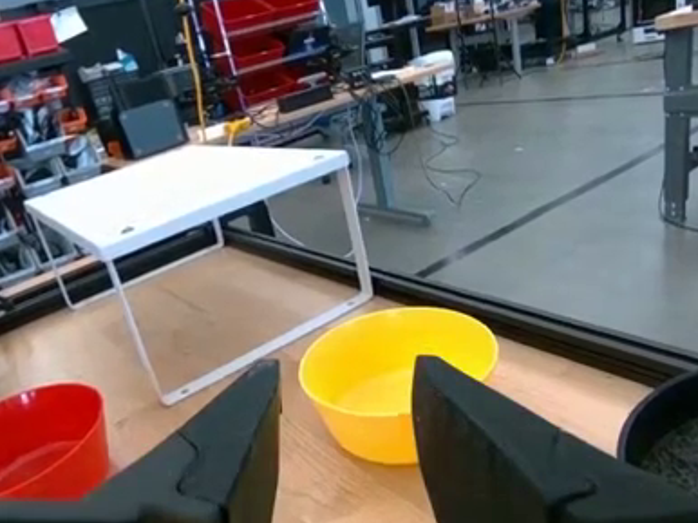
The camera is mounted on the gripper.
Query: What's the remaining forward stroke to the red bowl near [26, 449]?
A) 8.9 cm
B) 12.8 cm
C) 26.0 cm
D) 18.2 cm
Result: C) 26.0 cm
Query: For a straight-on approach to the red bowl near [26, 449], what lateral and vertical repositioning does the gripper need first?
A) right 19.9 cm and up 20.8 cm
B) right 19.9 cm and down 20.8 cm
C) left 19.9 cm and down 20.8 cm
D) left 19.9 cm and up 20.8 cm
Result: C) left 19.9 cm and down 20.8 cm
Query: How far must I translate sideways so my jaws align with the yellow mini bowl near [357, 373]?
A) left 3.9 cm
B) right 3.9 cm
Result: B) right 3.9 cm
